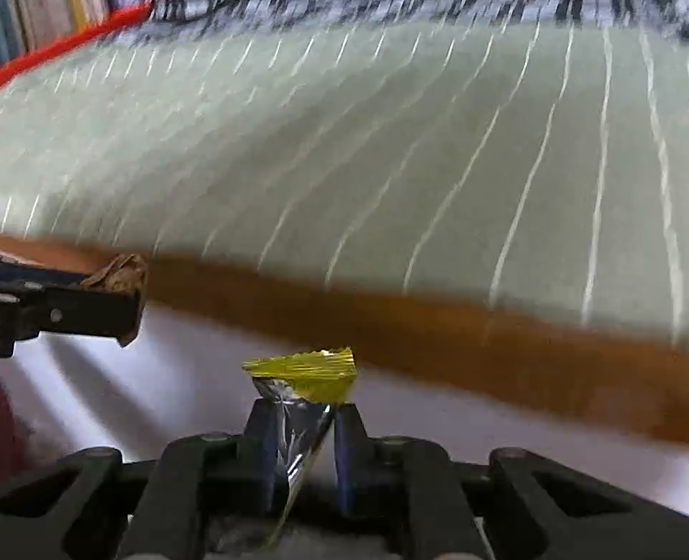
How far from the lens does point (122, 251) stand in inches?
9.21

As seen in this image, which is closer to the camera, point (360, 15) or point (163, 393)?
point (163, 393)

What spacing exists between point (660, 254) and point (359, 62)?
0.28 m

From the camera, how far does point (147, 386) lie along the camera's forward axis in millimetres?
454

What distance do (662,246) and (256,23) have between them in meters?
0.57

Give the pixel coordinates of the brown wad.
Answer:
(119, 273)

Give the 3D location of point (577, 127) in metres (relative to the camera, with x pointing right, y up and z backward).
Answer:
(0.120, 0.077, -0.248)

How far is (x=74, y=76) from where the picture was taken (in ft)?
1.75

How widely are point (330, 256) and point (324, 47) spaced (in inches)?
11.75

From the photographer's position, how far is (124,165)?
29.3 cm

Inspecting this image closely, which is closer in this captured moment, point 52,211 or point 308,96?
point 52,211

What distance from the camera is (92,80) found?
0.51m

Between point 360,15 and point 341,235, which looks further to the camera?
point 360,15

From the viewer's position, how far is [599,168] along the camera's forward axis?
8.34 inches

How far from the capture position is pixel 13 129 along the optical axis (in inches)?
17.01

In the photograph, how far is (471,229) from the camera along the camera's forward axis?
188 millimetres

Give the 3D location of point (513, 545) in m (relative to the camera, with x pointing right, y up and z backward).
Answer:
(0.026, -0.039, -0.071)

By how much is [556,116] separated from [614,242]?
118 millimetres
